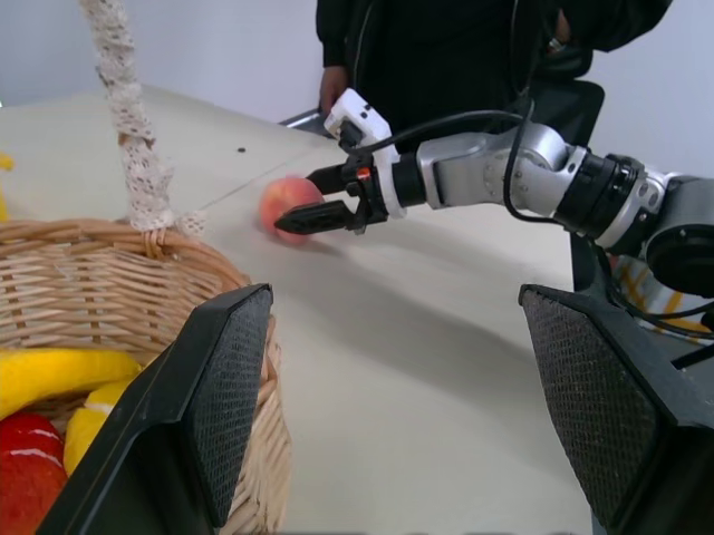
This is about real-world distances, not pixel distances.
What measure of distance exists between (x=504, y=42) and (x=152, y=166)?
0.838m

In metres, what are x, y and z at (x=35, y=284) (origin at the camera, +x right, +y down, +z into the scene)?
(-0.174, 0.009, 0.235)

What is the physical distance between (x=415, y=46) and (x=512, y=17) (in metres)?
0.186

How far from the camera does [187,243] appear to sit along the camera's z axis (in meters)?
0.225

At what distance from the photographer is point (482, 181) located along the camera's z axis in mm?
345

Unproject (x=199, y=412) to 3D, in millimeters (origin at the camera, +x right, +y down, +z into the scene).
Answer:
(-23, 21, 63)

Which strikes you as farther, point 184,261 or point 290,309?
point 290,309

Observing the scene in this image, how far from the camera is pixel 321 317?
349 mm

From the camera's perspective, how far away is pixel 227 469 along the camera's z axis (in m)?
0.072

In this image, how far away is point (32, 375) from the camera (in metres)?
0.198

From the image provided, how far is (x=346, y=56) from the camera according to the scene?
0.865 meters

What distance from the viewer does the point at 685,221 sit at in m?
0.280

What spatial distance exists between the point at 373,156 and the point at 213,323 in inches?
12.61

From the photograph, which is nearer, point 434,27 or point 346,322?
point 346,322

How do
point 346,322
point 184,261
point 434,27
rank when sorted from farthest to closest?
point 434,27
point 346,322
point 184,261

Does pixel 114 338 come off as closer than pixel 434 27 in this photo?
Yes

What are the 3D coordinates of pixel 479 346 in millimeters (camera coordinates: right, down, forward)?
(96, 61, 347)

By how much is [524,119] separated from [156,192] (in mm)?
254

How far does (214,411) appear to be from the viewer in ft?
0.222

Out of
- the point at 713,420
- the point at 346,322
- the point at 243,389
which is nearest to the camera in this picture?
the point at 713,420

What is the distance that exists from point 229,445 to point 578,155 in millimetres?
321

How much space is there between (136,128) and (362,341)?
206 millimetres

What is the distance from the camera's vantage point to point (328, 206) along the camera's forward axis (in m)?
0.391
